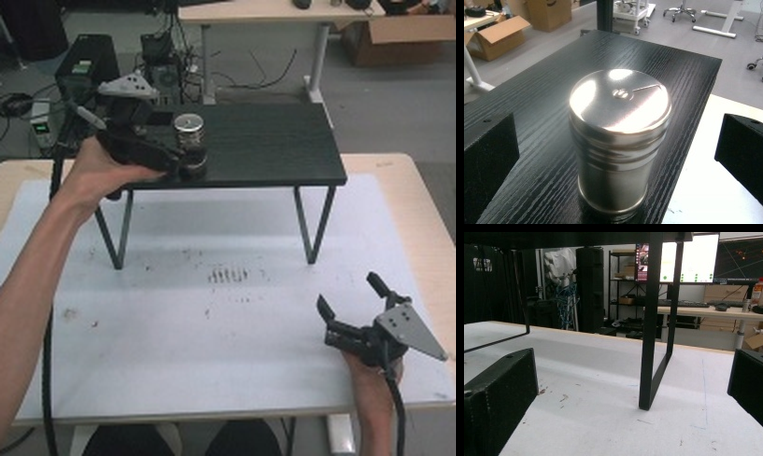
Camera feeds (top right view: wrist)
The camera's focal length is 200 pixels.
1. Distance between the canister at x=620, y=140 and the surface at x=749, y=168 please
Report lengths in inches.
~2.0 inches.
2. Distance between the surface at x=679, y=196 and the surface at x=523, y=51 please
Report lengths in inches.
~86.0 inches.
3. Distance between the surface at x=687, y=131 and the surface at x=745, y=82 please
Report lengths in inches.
~77.9 inches.
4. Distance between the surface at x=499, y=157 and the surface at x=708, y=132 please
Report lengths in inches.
~18.7 inches.
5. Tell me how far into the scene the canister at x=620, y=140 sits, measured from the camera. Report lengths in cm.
~6.8 centimetres.
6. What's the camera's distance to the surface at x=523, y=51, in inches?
~82.2 inches.
